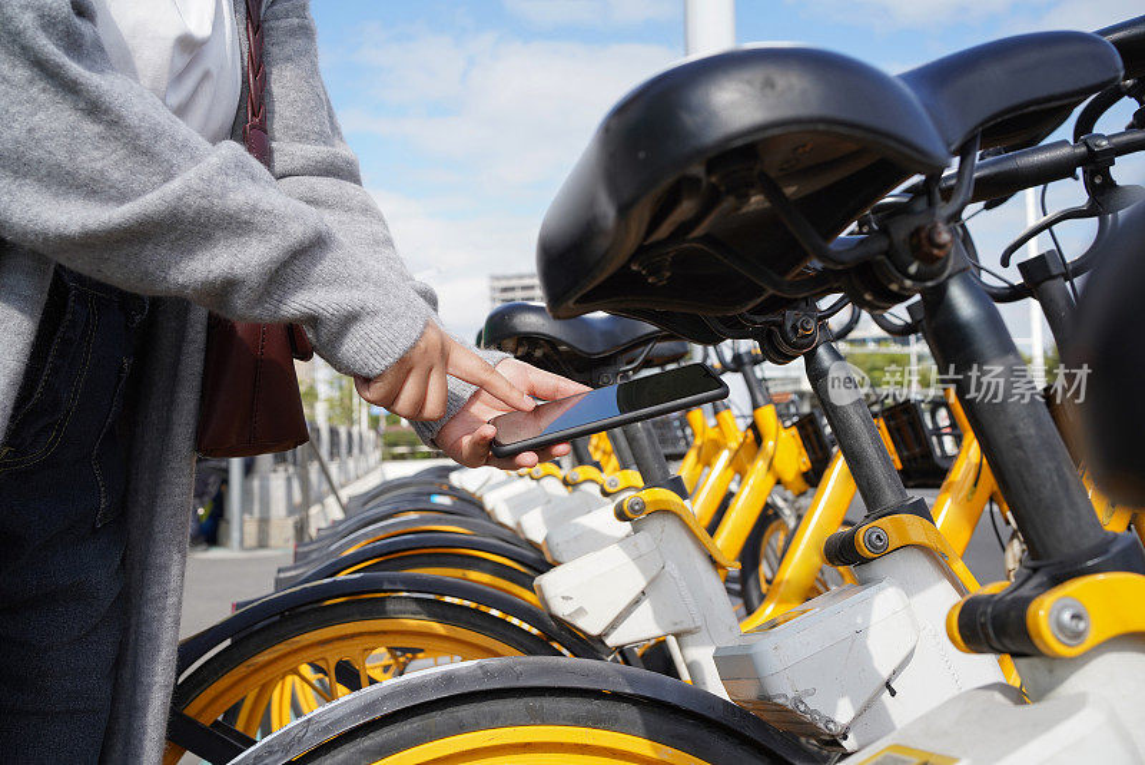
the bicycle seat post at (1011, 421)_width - 3 cm
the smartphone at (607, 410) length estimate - 14 cm
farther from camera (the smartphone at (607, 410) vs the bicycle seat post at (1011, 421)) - The smartphone
